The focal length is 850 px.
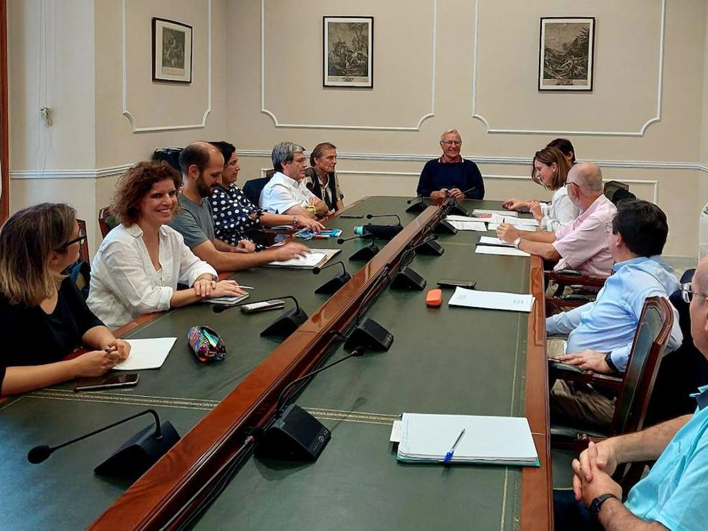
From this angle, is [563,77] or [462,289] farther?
[563,77]

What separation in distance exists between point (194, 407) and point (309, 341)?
45cm

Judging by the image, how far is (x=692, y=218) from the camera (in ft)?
26.3

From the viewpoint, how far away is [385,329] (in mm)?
2712

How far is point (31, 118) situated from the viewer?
240 inches

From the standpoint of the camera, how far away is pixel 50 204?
261 cm

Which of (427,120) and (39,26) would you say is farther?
(427,120)

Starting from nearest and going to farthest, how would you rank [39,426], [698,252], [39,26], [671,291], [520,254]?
[39,426], [671,291], [520,254], [39,26], [698,252]

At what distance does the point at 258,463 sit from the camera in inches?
68.2

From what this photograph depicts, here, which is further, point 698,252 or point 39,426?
point 698,252

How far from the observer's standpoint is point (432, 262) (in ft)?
13.5

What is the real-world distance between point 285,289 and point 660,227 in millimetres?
1440

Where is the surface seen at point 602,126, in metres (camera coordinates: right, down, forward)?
(2.37, -1.32, 8.11)

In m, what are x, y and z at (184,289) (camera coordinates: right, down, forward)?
(-0.72, 0.10, 3.58)

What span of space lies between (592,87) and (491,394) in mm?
6482

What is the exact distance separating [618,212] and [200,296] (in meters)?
1.60

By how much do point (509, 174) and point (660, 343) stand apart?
6224 mm

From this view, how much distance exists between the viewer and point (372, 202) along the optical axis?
6.76 meters

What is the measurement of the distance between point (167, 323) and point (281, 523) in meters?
1.53

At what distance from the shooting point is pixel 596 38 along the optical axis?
8.02 meters

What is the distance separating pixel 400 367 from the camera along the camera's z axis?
240 centimetres

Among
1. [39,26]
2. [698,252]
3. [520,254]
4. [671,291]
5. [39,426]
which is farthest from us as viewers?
[698,252]

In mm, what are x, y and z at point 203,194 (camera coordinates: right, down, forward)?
(-772, -366, 4356)
